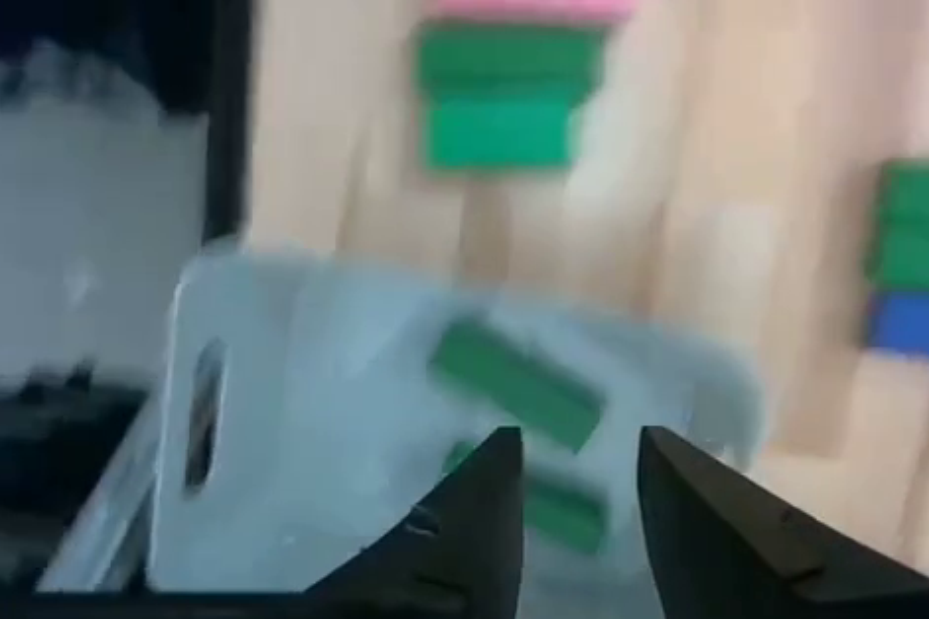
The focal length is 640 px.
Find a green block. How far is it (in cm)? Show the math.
Location: (482, 365)
Opposite edges: (440, 341), (596, 426)
Apparent size = √((596 - 440)² + (426 - 341)²) = 178 px
True size ≈ 7.3 cm
Depth = focal length × true size / apparent size = 640 × 7.3 / 178 = 26.2 cm
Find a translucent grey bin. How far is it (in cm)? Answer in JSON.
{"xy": [342, 426], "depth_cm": 29.2}
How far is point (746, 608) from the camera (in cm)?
6.7
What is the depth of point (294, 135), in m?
0.28
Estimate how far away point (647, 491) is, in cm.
9.9
